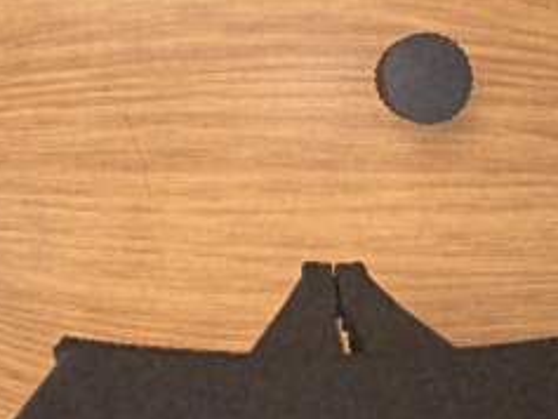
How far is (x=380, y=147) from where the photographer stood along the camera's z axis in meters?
0.167

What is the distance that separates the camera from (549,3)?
14.3cm

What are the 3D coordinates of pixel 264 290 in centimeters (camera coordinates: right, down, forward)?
(-0.7, 3.7, 18.9)

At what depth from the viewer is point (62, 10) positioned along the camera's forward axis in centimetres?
15.7

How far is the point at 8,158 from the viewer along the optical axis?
0.585 ft

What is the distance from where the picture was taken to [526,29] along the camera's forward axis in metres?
0.147

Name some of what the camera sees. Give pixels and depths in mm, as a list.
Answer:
- cap (424, 78): 138 mm

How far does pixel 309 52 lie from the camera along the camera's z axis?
158 millimetres

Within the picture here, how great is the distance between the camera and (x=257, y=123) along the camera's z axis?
167 millimetres

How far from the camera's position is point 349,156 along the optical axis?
16.9 cm
